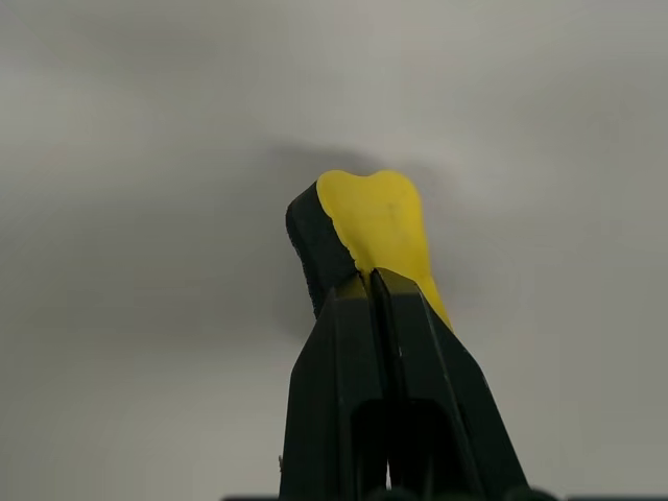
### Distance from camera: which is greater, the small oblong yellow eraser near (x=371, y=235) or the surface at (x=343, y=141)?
The surface at (x=343, y=141), I'd say.

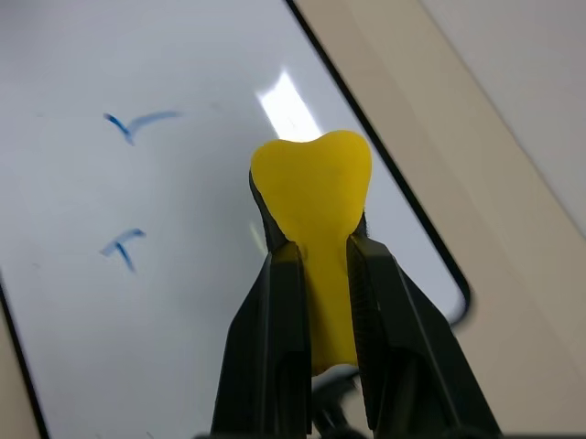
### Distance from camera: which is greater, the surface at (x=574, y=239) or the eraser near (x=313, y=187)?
The surface at (x=574, y=239), I'd say.

